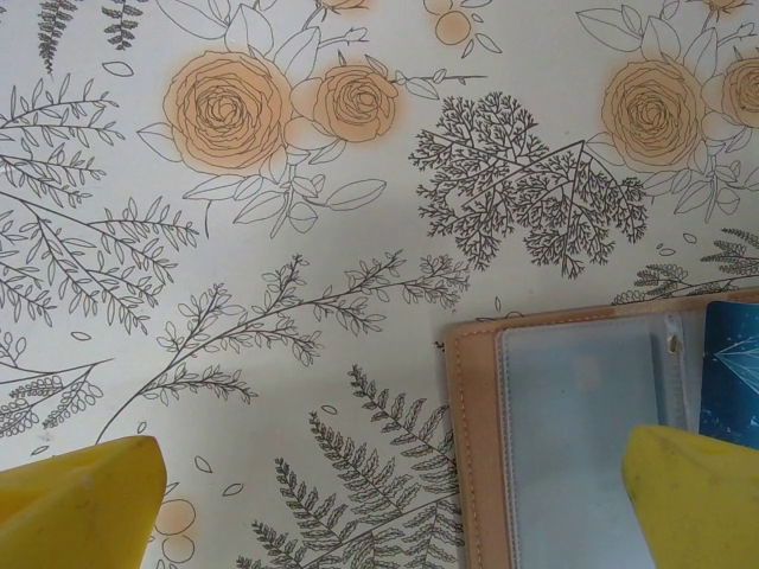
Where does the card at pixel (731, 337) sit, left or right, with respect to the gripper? right
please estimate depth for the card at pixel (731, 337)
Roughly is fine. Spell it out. fifteen centimetres
